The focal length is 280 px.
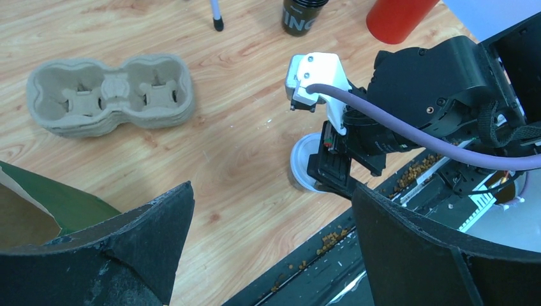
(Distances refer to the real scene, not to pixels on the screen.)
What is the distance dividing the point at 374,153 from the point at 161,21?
19.07 inches

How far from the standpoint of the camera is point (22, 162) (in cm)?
41.7

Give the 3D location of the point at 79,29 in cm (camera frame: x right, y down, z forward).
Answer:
(-35.9, -23.1, 49.9)

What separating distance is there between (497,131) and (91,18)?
25.17 inches

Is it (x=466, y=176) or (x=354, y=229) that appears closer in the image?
(x=354, y=229)

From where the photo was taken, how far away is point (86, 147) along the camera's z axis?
0.441 meters

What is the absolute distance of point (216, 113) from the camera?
49.8cm

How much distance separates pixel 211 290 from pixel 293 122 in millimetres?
314

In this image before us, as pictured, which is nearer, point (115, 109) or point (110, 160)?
point (115, 109)

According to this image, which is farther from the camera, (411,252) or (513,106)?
(513,106)

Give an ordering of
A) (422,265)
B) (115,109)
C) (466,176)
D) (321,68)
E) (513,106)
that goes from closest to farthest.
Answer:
(422,265), (513,106), (321,68), (115,109), (466,176)

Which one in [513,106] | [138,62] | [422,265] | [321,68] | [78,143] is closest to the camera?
[422,265]

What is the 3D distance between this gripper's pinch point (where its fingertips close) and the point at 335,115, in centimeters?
14.0

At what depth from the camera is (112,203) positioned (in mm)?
423

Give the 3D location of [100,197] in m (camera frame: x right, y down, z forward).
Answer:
(-0.270, 0.065, 0.422)

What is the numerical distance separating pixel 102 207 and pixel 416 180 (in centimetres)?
52.9

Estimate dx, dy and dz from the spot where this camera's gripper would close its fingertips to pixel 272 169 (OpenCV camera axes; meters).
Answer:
(-0.003, 0.007, 0.336)

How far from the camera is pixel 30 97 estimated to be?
1.209 feet

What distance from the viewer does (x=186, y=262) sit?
418 millimetres

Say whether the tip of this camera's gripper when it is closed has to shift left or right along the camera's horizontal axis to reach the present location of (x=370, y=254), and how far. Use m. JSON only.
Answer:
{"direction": "right", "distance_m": 0.043}

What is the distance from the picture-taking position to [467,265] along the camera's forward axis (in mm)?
62

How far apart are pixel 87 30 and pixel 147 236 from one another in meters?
0.570

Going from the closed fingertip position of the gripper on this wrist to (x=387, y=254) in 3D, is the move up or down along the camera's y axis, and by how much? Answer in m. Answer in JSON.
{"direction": "down", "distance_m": 0.020}

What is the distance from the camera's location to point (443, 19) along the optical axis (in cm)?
68.1

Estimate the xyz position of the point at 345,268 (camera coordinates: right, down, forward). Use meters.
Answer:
(0.116, 0.188, 0.456)

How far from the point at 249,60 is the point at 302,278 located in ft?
1.343

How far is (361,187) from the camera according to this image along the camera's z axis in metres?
0.136
